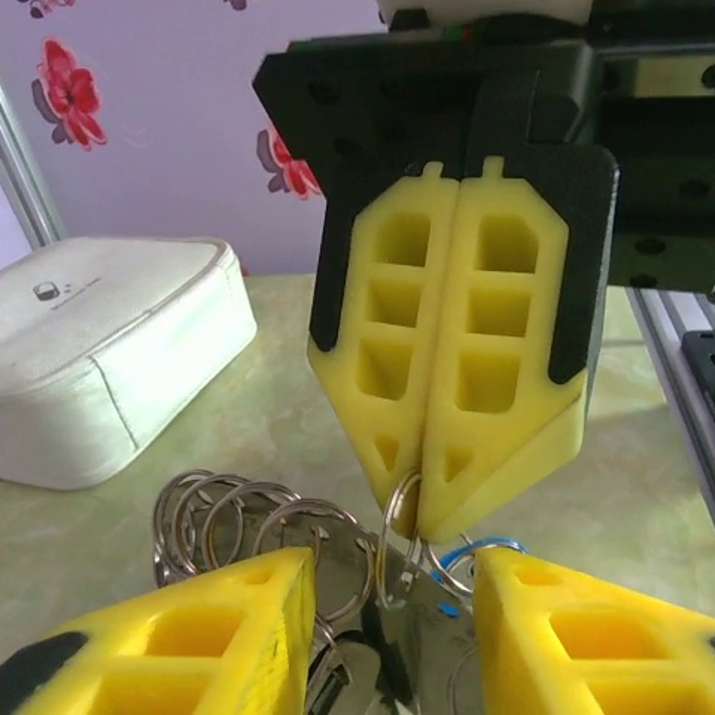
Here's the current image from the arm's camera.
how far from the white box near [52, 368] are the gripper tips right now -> Approximately 0.366 meters.
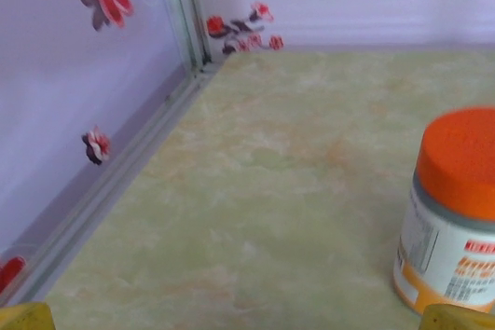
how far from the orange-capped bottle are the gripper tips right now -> Approximately 0.110 meters.
